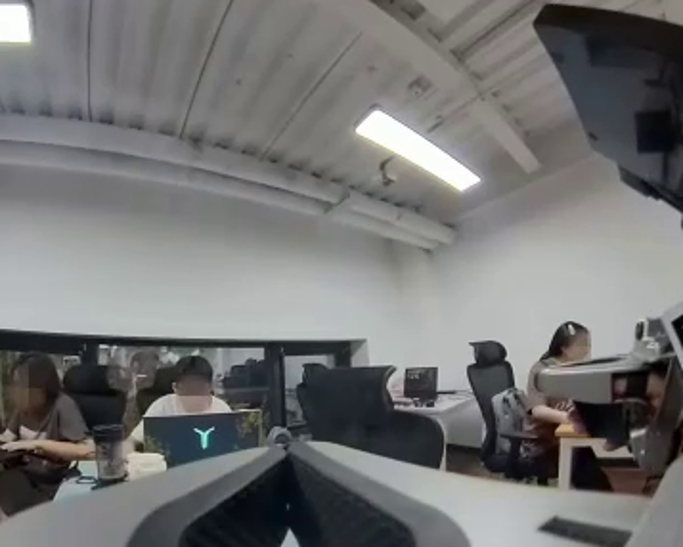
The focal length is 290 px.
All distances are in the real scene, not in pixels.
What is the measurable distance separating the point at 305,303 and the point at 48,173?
222.7cm

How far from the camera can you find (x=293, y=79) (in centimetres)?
161.3

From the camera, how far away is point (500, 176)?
2.678 m

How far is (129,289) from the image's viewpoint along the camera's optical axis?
153.5cm

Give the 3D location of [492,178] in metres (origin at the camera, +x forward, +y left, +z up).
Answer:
(2.729, -1.452, 0.900)

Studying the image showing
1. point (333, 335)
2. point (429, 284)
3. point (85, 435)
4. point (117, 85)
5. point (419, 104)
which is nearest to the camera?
point (85, 435)

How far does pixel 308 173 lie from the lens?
2537mm

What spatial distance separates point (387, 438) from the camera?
0.665 m

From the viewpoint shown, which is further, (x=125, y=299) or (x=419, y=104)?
(x=419, y=104)

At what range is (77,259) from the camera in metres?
1.342

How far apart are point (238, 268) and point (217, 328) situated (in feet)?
1.616

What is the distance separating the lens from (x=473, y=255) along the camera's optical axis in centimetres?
287.4

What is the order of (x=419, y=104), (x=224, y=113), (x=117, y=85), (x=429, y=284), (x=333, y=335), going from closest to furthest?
1. (x=117, y=85)
2. (x=224, y=113)
3. (x=419, y=104)
4. (x=333, y=335)
5. (x=429, y=284)

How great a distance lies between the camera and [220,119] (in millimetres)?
1754

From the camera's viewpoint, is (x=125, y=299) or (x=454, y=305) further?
(x=454, y=305)

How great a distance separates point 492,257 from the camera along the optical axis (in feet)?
9.015

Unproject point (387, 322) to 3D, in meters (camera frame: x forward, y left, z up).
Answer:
(3.033, -0.482, -0.497)

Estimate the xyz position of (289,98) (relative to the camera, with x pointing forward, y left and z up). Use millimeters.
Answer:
(1740, 280, 1141)

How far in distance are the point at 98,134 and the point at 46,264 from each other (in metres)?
0.884

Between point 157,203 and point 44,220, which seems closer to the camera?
point 44,220

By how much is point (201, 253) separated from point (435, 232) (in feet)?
6.911

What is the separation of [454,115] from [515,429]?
203.0 centimetres

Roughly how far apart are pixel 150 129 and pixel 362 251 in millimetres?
2209
